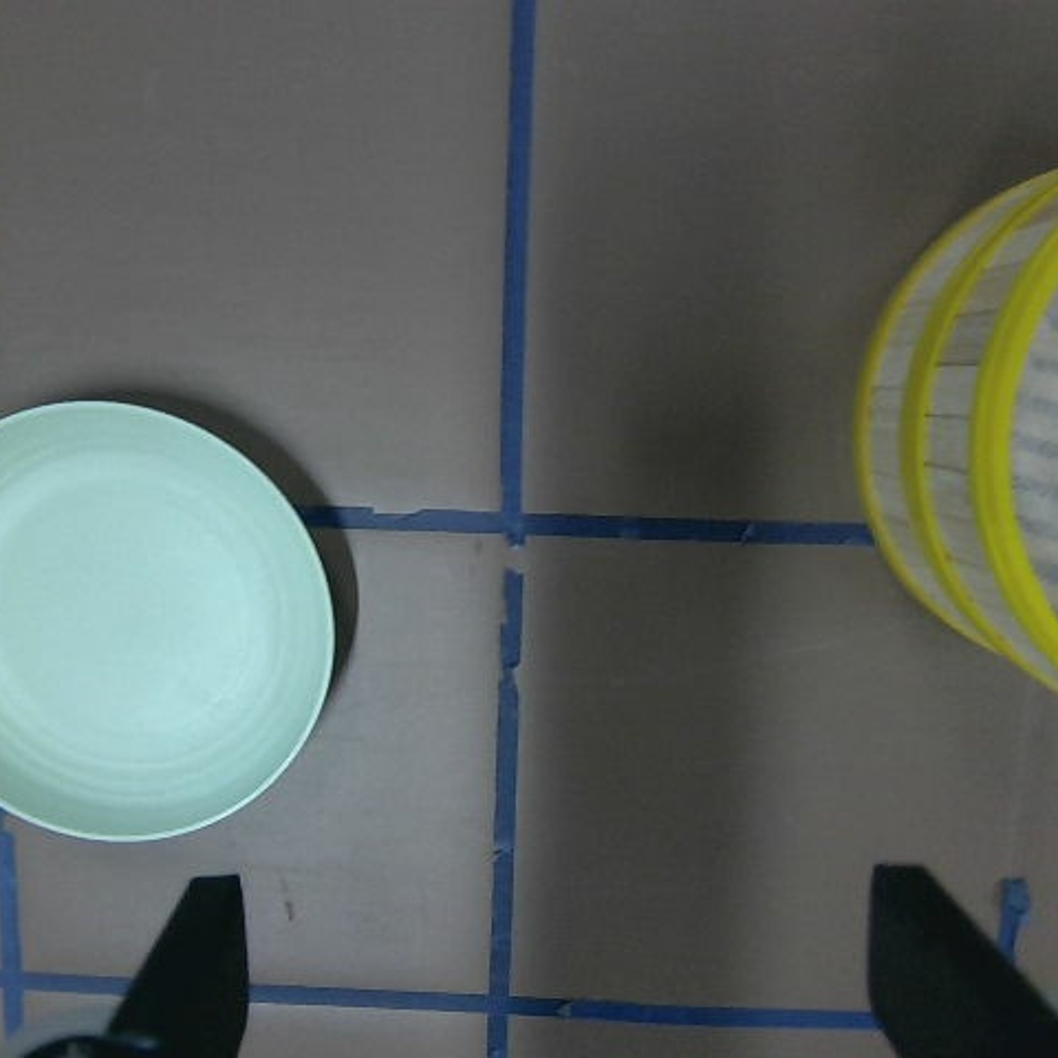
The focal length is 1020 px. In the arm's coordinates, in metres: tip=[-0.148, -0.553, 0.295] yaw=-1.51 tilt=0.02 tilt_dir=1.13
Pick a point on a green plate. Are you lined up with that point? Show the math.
Green plate: at (109, 611)
Spot straight below the gripper: (512, 586)
Gap right in the image ~ -0.187 m
Gap up in the image ~ -0.008 m
Image right, in the arm's axes = (cos(yaw), sin(yaw)) = (cos(-1.51), sin(-1.51)) = (0.061, -0.998)
Image up, in the arm's axes = (-sin(yaw), cos(yaw)) = (0.998, 0.061)
Move = gap right * image right + gap up * image up = -0.187 * (0.061, -0.998) + (-0.008) * (0.998, 0.061) = (-0.019, 0.186) m
Target = tip + move = (-0.148, -0.553) + (-0.019, 0.186) = (-0.167, -0.367) m
Length of the move = sqrt((-0.019)**2 + 0.186**2) = 0.187 m
Lined up (within 0.02 m)? 0.187 >= 0.02, so no
